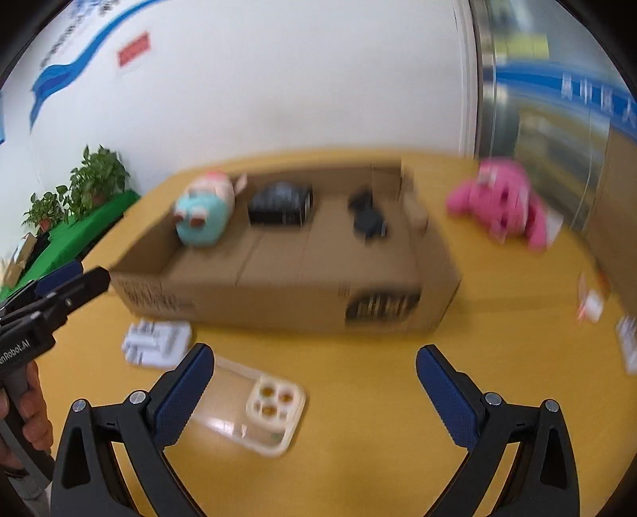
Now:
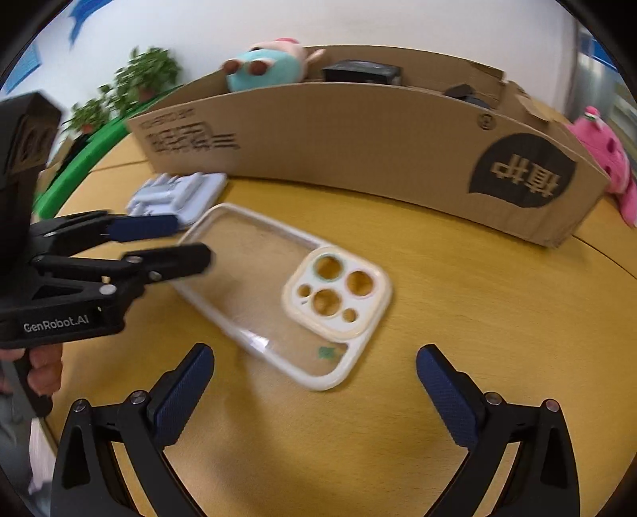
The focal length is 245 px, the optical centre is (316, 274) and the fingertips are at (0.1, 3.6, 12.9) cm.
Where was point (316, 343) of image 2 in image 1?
[268, 432]
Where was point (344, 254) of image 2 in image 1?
[275, 380]
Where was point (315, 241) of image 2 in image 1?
[257, 374]
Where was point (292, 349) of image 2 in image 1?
[255, 437]
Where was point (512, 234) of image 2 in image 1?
[390, 335]
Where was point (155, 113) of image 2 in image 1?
[130, 278]
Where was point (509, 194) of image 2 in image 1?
[374, 323]
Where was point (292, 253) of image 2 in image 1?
[246, 383]
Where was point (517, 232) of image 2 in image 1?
[393, 334]
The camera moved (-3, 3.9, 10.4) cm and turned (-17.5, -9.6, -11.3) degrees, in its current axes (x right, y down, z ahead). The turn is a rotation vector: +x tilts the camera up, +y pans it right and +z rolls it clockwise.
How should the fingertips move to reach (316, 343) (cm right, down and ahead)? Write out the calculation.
Match in image 1: (268, 432)
Lens distortion: too large to triangulate
Depth by eye ~ 12.2 cm
Right of the camera ~ 0.0 cm
Down from the camera ~ 3.6 cm
From the fingertips = (right, down, depth) - fingertips = (0.0, 3.6, 12.2) - (0.1, 3.6, 12.9) = (-0.1, 0.0, -0.7) cm
Between the fingers? yes
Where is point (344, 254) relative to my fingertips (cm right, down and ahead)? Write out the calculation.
Match in image 1: (275, 380)
Lens distortion: too large to triangulate
Depth by eye ~ 13.6 cm
Right of the camera = (x - centre x) * depth / focal length = (344 - 316) * 13.6 / 245 = 1.6 cm
Down from the camera = (y - centre y) * depth / focal length = (254 - 274) * 13.6 / 245 = -1.1 cm
From the fingertips = (right, down, depth) - fingertips = (1.6, -1.1, 13.6) - (0.1, 3.6, 12.9) = (1.5, -4.7, 0.7) cm
Between the fingers? no
